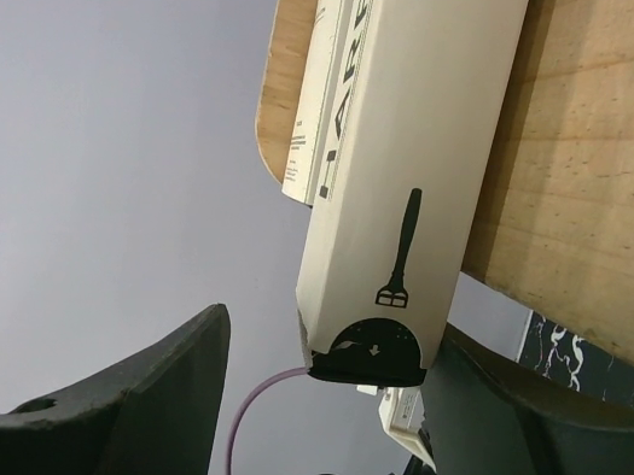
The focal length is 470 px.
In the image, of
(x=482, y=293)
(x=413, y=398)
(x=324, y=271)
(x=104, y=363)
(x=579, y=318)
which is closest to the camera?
(x=579, y=318)

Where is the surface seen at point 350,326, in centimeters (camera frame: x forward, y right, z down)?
(10.8, 0.8, 2.0)

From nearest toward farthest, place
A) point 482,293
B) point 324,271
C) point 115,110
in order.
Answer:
1. point 324,271
2. point 115,110
3. point 482,293

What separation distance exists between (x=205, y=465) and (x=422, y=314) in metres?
0.070

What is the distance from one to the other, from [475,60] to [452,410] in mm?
75

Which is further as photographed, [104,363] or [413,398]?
[104,363]

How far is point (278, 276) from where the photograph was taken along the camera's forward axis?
686mm

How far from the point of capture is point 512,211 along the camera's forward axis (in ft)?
0.357

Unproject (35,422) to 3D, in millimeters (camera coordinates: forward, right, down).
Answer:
(60, -36, 24)

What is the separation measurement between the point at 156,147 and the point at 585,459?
25.10 inches

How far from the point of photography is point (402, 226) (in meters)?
0.105

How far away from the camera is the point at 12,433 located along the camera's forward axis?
49 mm

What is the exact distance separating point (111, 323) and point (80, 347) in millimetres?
55

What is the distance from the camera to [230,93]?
0.629m

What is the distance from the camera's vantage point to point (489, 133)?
103mm

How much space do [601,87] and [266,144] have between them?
162 mm

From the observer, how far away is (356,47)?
110mm

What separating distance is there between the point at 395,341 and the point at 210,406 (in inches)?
2.18

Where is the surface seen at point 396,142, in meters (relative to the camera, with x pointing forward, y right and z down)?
(0.102, 0.017, -0.020)

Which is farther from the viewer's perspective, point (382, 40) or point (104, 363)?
point (104, 363)

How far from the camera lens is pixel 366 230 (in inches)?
4.12

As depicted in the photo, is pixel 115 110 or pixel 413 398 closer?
pixel 413 398

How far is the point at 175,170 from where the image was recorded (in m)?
0.633
